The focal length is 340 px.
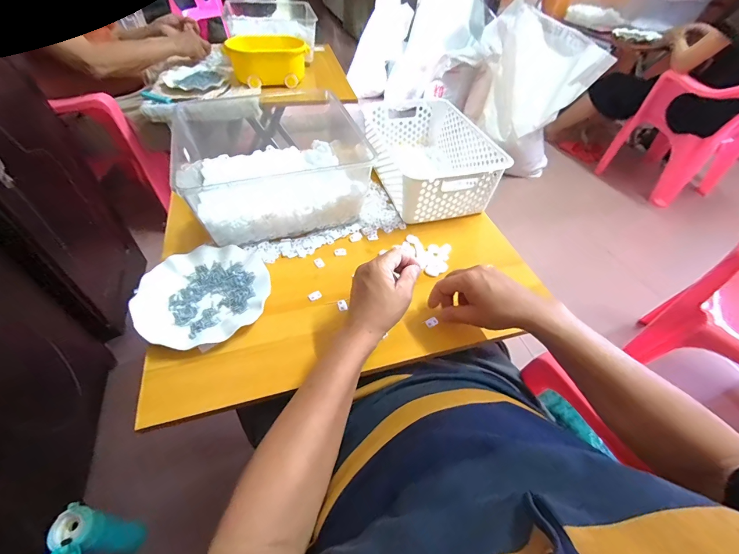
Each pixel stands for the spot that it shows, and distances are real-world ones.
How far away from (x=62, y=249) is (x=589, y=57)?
189.4 cm

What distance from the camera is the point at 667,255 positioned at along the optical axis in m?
1.398

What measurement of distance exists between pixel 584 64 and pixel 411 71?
3.323 ft

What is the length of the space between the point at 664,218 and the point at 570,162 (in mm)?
483

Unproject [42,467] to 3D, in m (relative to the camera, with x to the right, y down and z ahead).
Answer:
(-0.611, 0.356, 0.632)

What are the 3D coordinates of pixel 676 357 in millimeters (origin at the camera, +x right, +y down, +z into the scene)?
(960, 252, 1057)

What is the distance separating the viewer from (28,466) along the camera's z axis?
1.991 ft

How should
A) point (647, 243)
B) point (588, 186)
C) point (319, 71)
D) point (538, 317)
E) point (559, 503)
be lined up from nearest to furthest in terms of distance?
point (559, 503) < point (538, 317) < point (319, 71) < point (647, 243) < point (588, 186)

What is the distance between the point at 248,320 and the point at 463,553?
36.4 centimetres

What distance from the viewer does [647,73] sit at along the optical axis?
163.8 cm

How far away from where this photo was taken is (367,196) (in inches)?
27.43

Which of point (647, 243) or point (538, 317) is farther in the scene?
point (647, 243)

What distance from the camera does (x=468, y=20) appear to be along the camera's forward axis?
1.856m

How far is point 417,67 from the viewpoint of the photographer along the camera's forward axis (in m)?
2.099

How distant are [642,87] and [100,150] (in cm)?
237.4

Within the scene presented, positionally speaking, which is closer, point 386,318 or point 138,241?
point 386,318

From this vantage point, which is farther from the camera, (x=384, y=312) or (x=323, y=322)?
(x=323, y=322)

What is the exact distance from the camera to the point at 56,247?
0.750 m

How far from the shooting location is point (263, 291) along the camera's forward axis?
0.500 metres

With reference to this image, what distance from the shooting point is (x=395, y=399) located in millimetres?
461

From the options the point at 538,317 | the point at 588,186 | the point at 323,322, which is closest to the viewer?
the point at 538,317

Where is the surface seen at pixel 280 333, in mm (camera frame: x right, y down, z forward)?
(-126, 80, 481)

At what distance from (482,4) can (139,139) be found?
185.7cm
